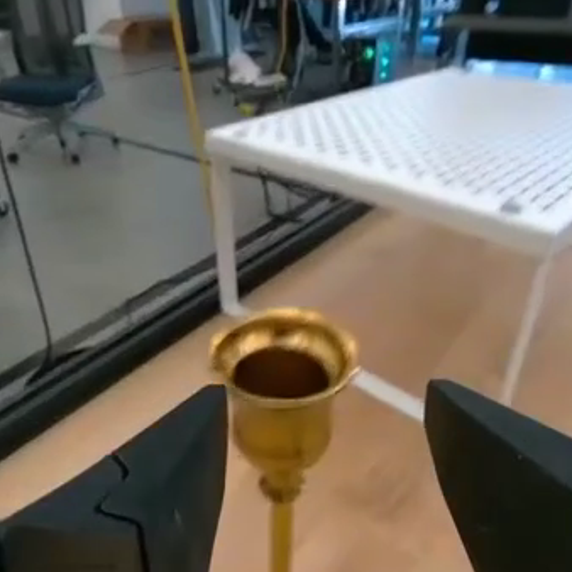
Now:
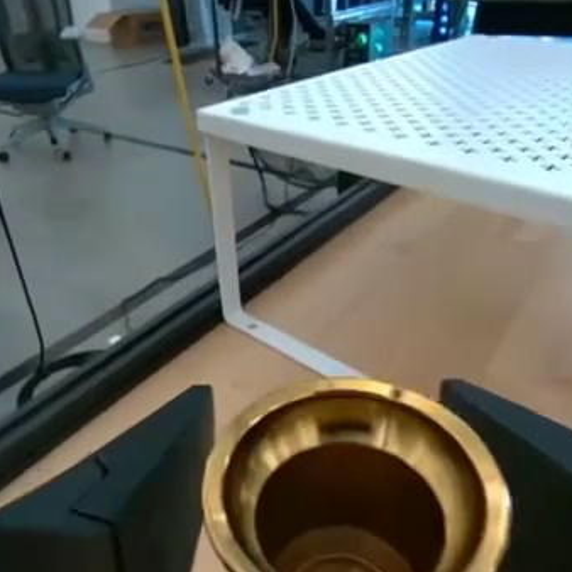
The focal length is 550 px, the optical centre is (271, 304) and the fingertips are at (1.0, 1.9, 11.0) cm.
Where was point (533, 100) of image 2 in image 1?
[488, 131]
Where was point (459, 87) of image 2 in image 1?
[428, 117]
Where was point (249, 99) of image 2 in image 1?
[249, 124]
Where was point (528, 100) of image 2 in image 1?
[484, 131]
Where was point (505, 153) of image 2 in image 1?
[448, 176]
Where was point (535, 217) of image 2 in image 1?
[465, 230]
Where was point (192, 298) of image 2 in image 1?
[190, 293]
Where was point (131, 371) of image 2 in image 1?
[129, 357]
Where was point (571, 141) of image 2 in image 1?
[504, 167]
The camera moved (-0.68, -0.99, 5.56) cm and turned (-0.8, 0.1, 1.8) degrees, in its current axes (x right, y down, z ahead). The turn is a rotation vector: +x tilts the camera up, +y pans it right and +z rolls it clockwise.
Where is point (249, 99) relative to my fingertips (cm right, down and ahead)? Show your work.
Same point in image 1: (249, 124)
Lens distortion: small
Without the rotation = (249, 124) rotated by (0.8, -0.1, -1.8) degrees = (242, 116)
Disparity in y = 116 - 99 = 17 px
Pixels from centre = 116 - 304 = -188 px
Depth = (focal length · move down - pixels from centre · move ahead) / disparity = (550 · (-0.99) - (-188) · 5.56) / 17 = (-544.5 - (-1045.28)) / 17 = 500.78 / 17 = 29.5 cm
Right of the camera = (x - centre x) · depth / focal length = (249 - 271) · 29.5 / 550 = -1.2 cm
Down from the camera = (y - centre y) · depth / focal length = (99 - 304) · 29.5 / 550 = -11.0 cm
Offset = (right, down, depth) - fingertips = (-1.2, -11.0, 29.5) - (1.0, 1.9, 11.0) = (-2.2, -12.9, 18.5) cm
Would the fingertips close on that exact spot? no
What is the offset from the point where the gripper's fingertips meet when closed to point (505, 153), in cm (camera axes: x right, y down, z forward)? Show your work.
Same point in image 1: (448, 176)
Lens distortion: small
Without the rotation = (448, 176) rotated by (0.8, -0.1, -1.8) degrees = (443, 162)
Disparity in x = 443 - 505 = -62 px
Pixels from centre = 443 - 271 = 172 px
Depth = (focal length · move right - pixels from centre · move ahead) / disparity = (550 · (-0.68) - 172 · 5.56) / (-62) = (-374 - 956.32) / (-62) = -1330.32 / (-62) = 21.5 cm
Right of the camera = (x - centre x) · depth / focal length = (505 - 271) · 21.5 / 550 = 9.1 cm
Down from the camera = (y - centre y) · depth / focal length = (153 - 304) · 21.5 / 550 = -5.9 cm
Offset = (right, down, depth) - fingertips = (9.1, -5.9, 21.5) - (1.0, 1.9, 11.0) = (8.1, -7.8, 10.5) cm
Would the fingertips close on that exact spot? no
